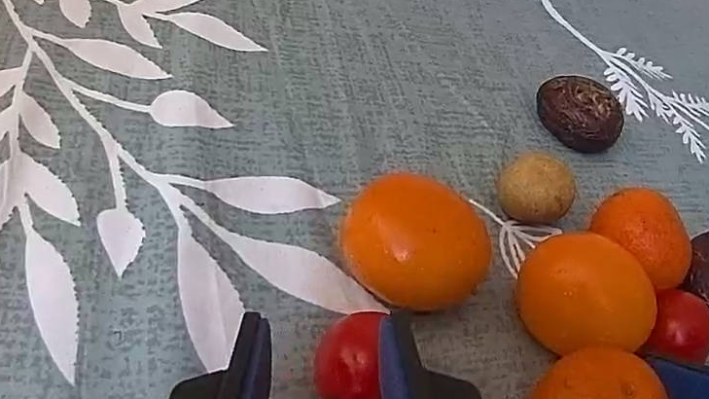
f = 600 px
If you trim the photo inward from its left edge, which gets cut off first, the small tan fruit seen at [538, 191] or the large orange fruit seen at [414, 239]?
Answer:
The large orange fruit
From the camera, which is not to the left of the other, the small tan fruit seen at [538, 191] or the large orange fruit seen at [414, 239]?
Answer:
The small tan fruit
